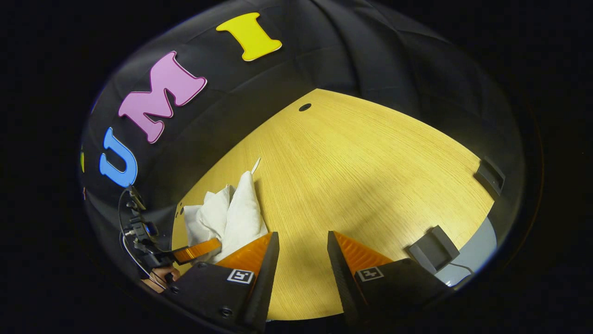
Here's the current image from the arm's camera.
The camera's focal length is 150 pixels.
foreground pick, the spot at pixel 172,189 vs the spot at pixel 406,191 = the spot at pixel 406,191
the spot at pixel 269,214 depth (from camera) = 31.5 cm
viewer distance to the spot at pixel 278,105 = 66.0 cm
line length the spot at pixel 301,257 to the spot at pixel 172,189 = 85.8 cm
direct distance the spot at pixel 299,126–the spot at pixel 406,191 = 40.2 cm
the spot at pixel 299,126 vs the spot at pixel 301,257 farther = the spot at pixel 299,126
